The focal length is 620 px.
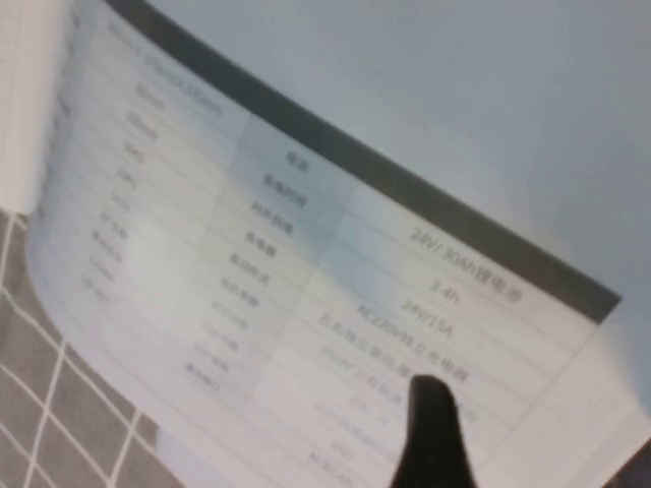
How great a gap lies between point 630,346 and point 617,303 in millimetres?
10

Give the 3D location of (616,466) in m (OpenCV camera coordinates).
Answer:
(0.070, 0.050, 0.149)

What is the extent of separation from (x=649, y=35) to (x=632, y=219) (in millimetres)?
37

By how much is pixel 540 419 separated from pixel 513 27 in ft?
0.304

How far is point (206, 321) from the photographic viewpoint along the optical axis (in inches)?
7.74

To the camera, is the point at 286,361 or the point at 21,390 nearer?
the point at 286,361

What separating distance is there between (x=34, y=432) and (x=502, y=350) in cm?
24.6

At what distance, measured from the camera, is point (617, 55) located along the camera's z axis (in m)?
0.126

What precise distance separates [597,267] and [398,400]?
2.51 inches

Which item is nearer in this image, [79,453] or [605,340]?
[605,340]

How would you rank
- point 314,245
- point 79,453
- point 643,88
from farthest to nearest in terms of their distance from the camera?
point 79,453, point 314,245, point 643,88

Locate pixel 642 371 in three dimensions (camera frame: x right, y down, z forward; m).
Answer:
(0.072, 0.026, 0.140)

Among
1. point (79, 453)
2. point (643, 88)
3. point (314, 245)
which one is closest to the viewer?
point (643, 88)

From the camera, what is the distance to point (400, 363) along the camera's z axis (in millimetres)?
168

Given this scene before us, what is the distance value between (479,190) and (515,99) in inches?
0.86

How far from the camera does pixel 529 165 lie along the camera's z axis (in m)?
0.139

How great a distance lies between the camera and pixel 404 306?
0.163 metres

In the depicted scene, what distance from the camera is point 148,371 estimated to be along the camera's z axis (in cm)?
21.4

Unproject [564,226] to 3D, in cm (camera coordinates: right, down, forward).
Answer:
(5.4, -0.7, 14.0)

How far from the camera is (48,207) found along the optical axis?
0.732 feet

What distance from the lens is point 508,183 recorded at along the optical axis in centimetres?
14.3

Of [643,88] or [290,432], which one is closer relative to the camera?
[643,88]

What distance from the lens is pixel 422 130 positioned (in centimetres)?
14.8
